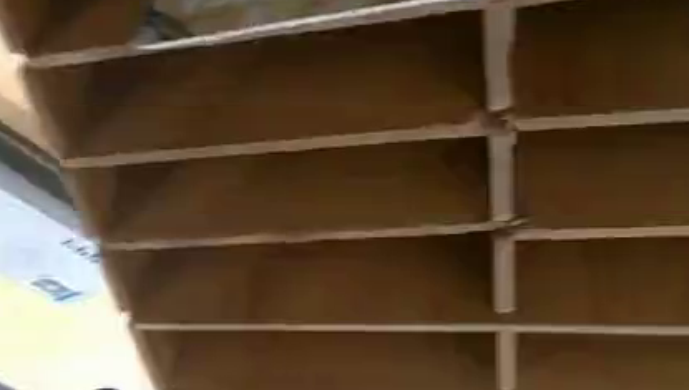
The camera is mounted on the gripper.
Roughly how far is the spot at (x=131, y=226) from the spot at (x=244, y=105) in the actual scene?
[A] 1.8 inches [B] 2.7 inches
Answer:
A
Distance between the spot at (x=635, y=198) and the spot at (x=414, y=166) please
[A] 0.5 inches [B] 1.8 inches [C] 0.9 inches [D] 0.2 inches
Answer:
B
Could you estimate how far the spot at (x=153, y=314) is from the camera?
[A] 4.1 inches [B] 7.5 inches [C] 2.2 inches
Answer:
B
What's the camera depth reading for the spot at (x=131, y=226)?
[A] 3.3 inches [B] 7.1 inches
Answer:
B
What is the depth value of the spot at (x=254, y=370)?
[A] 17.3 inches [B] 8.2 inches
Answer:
B
